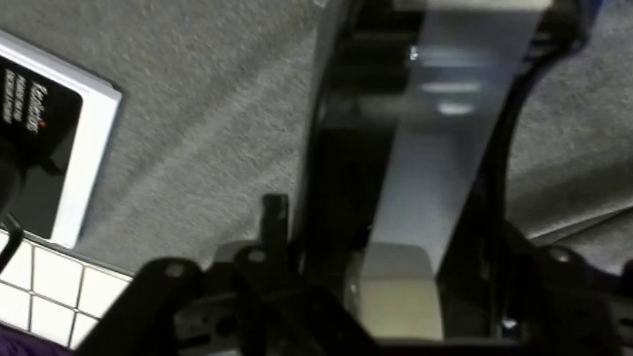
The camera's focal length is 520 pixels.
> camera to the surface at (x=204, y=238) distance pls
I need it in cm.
41.7
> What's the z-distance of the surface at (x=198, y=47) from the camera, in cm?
29.5
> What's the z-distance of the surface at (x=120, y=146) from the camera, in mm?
361
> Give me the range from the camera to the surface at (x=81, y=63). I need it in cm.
31.6
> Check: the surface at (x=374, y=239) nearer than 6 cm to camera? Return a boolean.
false
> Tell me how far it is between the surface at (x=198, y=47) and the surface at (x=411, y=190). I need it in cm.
22.1
